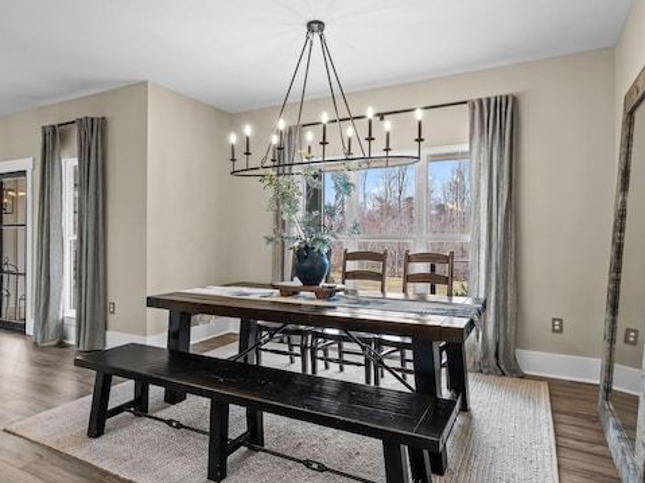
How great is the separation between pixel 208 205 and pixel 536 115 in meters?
3.54

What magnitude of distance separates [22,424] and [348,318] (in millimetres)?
2174

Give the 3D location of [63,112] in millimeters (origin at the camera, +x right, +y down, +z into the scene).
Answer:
(-2942, -1474, 4959)

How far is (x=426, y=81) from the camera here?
4210 mm

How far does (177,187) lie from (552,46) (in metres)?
3.77

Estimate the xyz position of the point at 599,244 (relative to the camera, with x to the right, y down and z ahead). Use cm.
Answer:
(223, 2, 351)

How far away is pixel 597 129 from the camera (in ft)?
11.5

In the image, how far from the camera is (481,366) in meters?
3.83

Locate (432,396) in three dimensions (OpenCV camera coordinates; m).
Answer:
(0.53, 0.74, 2.12)

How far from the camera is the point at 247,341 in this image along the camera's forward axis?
3.40 meters

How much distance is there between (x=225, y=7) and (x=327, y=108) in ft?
6.38

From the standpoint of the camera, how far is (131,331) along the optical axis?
446 centimetres

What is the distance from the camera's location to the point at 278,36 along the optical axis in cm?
337

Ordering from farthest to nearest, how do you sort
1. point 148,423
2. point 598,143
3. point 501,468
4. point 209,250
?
point 209,250 → point 598,143 → point 148,423 → point 501,468

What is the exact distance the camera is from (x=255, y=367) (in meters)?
2.41

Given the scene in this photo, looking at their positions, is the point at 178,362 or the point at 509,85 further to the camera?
the point at 509,85

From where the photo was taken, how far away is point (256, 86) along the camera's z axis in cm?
451

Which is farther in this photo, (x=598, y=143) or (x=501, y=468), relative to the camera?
(x=598, y=143)

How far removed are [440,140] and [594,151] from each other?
1.27m

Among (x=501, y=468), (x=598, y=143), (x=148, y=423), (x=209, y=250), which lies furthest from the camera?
(x=209, y=250)

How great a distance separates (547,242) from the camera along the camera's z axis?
3.71 meters

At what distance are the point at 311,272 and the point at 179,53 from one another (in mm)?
2281

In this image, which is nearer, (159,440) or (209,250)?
(159,440)
